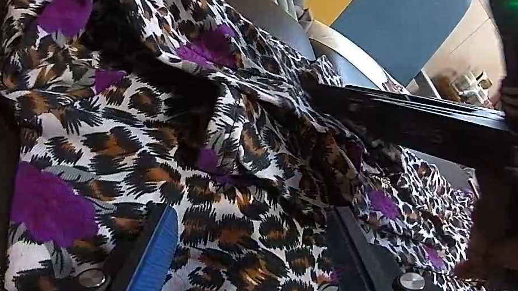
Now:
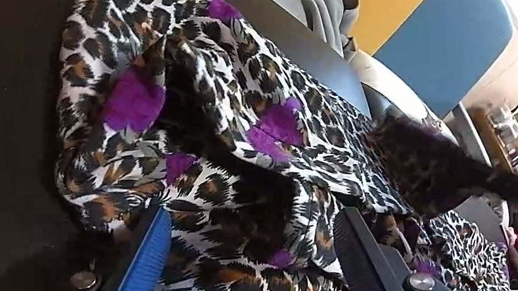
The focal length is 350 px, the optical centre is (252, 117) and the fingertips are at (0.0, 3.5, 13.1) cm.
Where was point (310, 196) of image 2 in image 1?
[236, 100]
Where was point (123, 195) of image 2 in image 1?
[54, 96]
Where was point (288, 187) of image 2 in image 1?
[214, 90]
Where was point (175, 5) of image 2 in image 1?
out of view
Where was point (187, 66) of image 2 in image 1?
out of view
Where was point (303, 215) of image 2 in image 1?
[227, 115]
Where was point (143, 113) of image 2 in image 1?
[73, 20]
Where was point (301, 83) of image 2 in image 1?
[236, 18]
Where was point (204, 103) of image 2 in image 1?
[127, 12]
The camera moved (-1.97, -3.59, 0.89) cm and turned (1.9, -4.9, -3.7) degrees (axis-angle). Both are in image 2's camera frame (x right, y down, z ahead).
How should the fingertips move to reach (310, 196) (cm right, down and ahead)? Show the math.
Same point in image 1: (236, 100)
Lens distortion: small
Corrected for the turn = (236, 100) rotated by (-1.9, 4.9, 3.7) degrees = (267, 112)
Shift in y = 112 - 196 = -84 px
Pixels from centre = 112 - 117 = -5 px
Depth = (focal length * move down - pixels from centre * move ahead) / shift = (350 * (-3.59) - (-5) * 0.89) / (-84) = (-1256.5 - (-4.45)) / (-84) = -1252.05 / (-84) = 14.9 cm
Right of the camera = (x - centre x) * depth / focal length = (310 - 252) * 14.9 / 350 = 2.5 cm
Down from the camera = (y - centre y) * depth / focal length = (196 - 117) * 14.9 / 350 = 3.4 cm
Offset = (right, down, depth) - fingertips = (2.5, 3.4, 14.9) - (0.0, 3.5, 13.1) = (2.5, -0.1, 1.8) cm
If I closed now, would that point be between the fingertips? no
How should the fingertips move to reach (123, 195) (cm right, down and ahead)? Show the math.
Same point in image 1: (54, 96)
Lens distortion: too large to triangulate
Depth by eye: about 11.2 cm
Right of the camera: about -4.4 cm
Down from the camera: about 2.7 cm
Offset = (right, down, depth) - fingertips = (-4.4, 2.7, 11.2) - (0.0, 3.5, 13.1) = (-4.4, -0.8, -1.9) cm
If I closed now, would that point be between the fingertips? maybe
